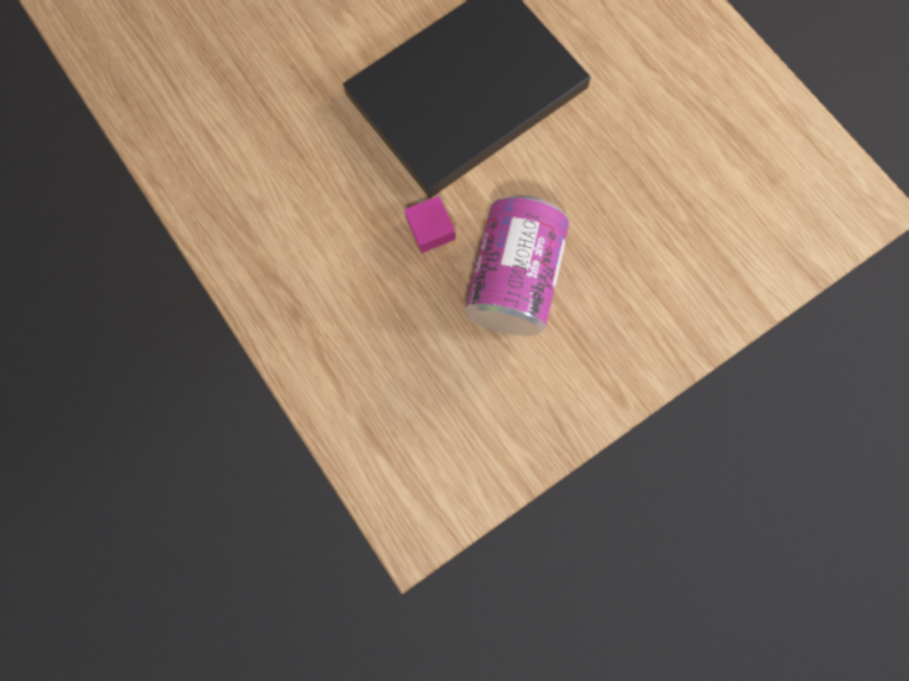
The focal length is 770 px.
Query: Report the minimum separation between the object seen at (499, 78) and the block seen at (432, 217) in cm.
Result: about 1.0 cm
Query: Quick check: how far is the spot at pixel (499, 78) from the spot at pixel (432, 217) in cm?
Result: about 16.0 cm
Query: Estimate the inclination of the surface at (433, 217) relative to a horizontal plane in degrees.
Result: about 0 degrees
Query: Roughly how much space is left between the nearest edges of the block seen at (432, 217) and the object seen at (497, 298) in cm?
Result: about 2.9 cm
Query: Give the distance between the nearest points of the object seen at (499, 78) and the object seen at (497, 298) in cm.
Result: about 5.6 cm
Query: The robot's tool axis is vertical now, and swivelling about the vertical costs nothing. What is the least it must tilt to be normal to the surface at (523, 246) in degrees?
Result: about 3 degrees
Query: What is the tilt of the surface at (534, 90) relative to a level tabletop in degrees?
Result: about 0 degrees
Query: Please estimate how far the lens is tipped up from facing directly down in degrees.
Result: about 14 degrees
